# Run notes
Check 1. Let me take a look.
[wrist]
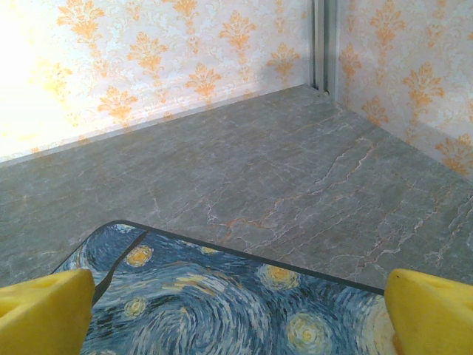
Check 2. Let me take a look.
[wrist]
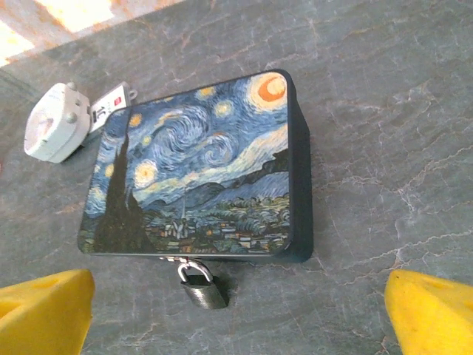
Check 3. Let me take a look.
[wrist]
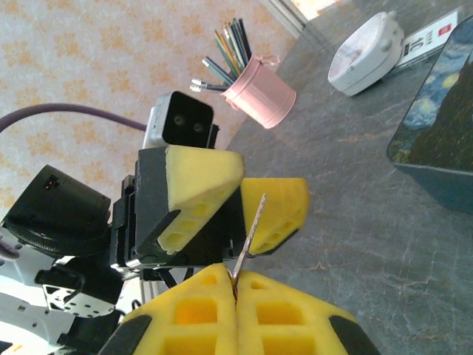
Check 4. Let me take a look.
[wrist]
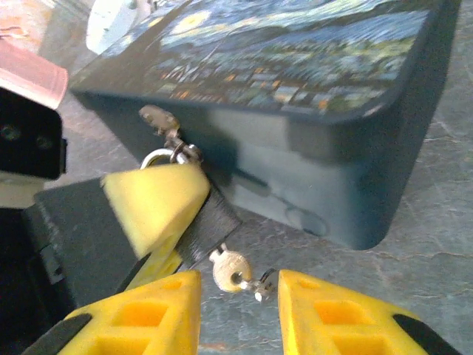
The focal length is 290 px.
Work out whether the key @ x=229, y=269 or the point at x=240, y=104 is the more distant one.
the key @ x=229, y=269
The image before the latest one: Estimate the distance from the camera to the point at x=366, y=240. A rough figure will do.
27 cm
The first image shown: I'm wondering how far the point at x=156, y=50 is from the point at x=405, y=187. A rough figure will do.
38 cm
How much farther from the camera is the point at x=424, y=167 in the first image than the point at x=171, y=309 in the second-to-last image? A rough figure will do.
21 cm
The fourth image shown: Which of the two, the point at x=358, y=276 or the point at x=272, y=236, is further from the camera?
the point at x=272, y=236
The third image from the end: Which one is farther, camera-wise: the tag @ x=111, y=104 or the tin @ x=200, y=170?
the tag
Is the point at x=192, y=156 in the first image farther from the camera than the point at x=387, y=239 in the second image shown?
yes
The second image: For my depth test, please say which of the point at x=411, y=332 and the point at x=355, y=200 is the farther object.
the point at x=355, y=200
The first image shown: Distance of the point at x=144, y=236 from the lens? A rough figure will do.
26 cm
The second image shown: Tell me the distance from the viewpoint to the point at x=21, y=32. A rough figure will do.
55 cm
